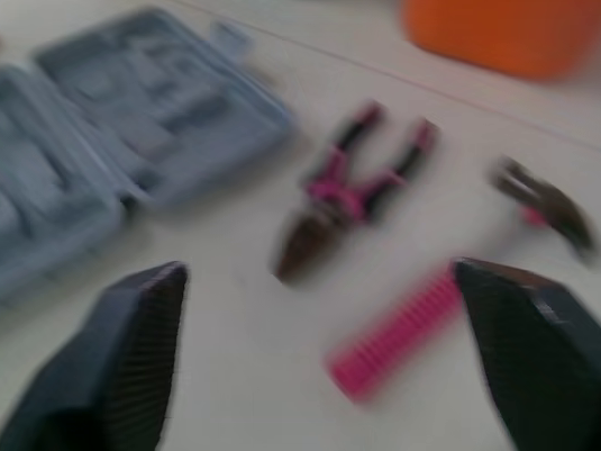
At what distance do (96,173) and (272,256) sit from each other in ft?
0.41

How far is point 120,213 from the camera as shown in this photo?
24.6cm

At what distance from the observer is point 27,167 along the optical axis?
27.0 cm

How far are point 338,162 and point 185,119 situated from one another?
114mm

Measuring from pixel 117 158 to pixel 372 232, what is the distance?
163 mm

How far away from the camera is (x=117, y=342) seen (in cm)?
6.2

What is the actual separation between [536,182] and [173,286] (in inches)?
9.77

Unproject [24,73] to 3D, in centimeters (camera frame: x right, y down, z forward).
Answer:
(-21.7, -11.9, 33.6)

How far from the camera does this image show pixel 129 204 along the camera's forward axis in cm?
25.3

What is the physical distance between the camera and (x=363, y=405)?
196mm

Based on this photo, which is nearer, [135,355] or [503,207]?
[135,355]

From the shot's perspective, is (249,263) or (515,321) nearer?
(515,321)

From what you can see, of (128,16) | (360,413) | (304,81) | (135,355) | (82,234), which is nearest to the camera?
(135,355)

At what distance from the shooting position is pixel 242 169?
0.28m

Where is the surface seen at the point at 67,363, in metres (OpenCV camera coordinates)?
(-0.033, 0.020, 0.060)

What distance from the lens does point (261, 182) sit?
272 millimetres

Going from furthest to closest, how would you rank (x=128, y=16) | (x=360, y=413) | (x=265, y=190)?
1. (x=128, y=16)
2. (x=265, y=190)
3. (x=360, y=413)

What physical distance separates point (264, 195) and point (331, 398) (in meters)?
0.12

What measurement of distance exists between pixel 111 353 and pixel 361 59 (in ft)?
1.12

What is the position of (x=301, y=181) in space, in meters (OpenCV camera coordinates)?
(0.001, -0.027, 0.273)

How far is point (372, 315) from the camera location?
0.22 meters

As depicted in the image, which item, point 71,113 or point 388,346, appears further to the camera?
point 71,113

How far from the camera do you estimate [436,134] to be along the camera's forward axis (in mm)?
301
